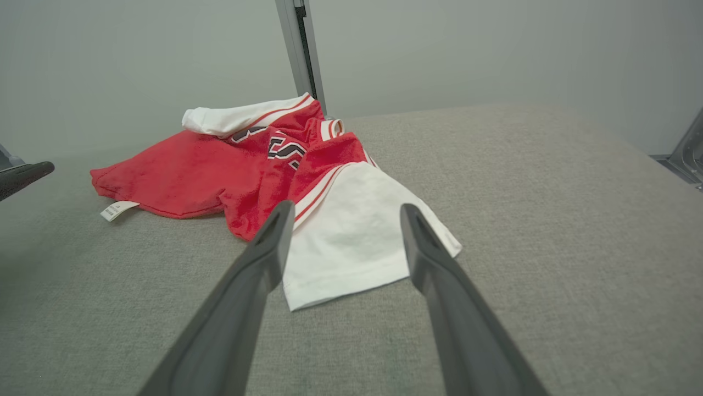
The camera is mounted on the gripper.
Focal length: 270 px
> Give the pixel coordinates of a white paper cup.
Can't see any white paper cup
